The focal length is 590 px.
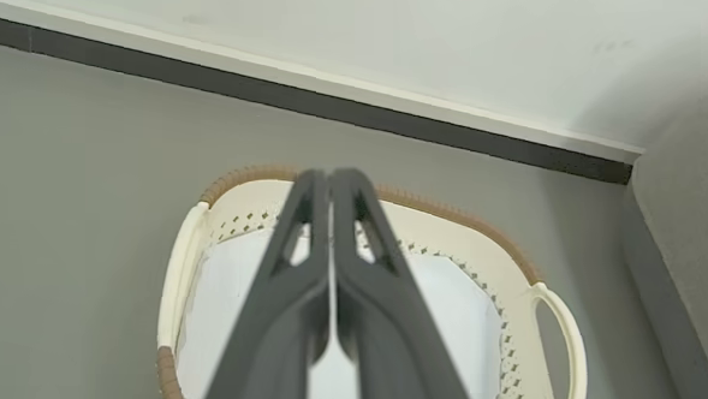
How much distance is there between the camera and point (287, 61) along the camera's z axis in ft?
2.33

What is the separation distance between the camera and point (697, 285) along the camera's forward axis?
60.4 centimetres

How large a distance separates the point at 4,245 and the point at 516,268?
1.511 feet

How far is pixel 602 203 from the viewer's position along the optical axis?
2.815 ft

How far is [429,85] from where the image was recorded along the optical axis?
0.75 metres

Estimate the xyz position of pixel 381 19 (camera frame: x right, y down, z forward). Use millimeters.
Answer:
(33, -209, 670)

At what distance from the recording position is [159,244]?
581 millimetres

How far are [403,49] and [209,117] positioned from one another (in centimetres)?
25.1

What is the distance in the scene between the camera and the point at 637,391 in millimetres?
671

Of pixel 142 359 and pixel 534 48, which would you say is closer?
pixel 142 359

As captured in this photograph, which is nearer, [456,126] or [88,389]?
[88,389]

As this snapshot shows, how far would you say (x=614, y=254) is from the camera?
2.623 ft

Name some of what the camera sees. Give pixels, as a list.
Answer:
- basket [551,320]

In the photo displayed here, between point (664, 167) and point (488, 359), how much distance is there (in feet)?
1.04

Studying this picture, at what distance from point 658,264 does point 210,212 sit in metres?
0.49

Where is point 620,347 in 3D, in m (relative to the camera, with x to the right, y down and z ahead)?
(0.302, 0.167, 0.702)

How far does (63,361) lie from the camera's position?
1.588 ft

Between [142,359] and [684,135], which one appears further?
[684,135]
